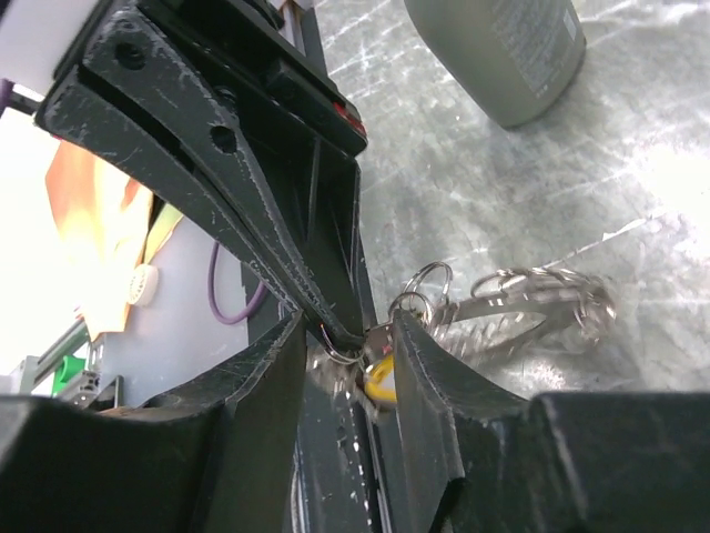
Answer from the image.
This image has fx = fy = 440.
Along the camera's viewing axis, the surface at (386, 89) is 42.3 centimetres out.
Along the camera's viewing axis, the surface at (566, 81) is 28.4 centimetres out.
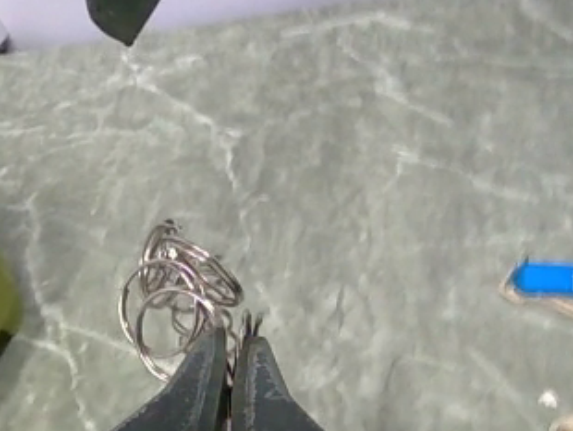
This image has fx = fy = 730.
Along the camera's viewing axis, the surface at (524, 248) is 46.8 centimetres out.
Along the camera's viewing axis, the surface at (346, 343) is 45.6 centimetres out.
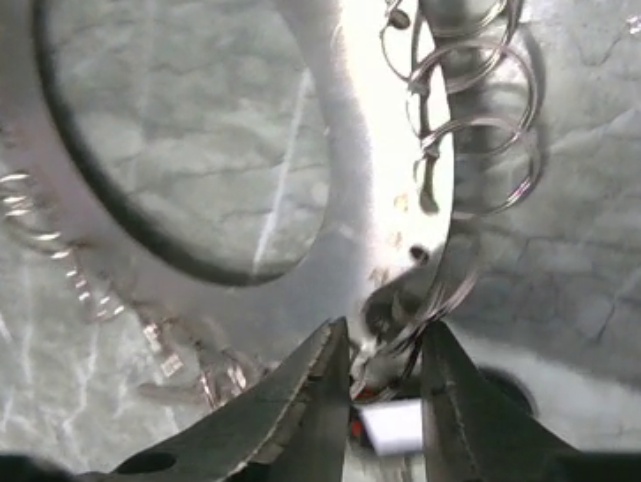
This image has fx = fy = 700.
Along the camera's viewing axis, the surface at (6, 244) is 24.3 centimetres out.
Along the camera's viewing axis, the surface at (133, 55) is 16.5 centimetres out.
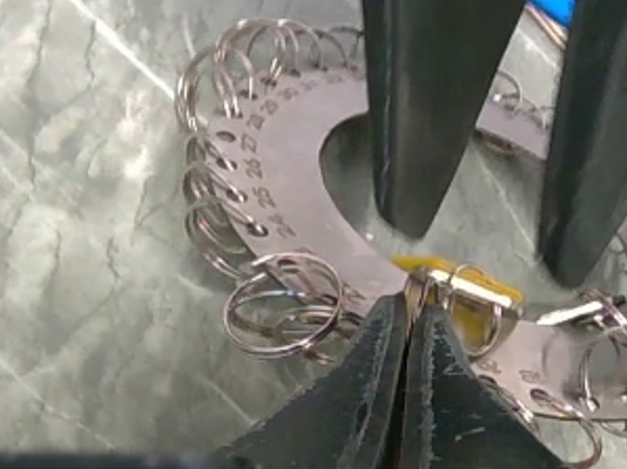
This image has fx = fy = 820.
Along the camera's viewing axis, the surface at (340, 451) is 8.2 centimetres out.
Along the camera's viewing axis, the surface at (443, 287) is 16.0 centimetres out.
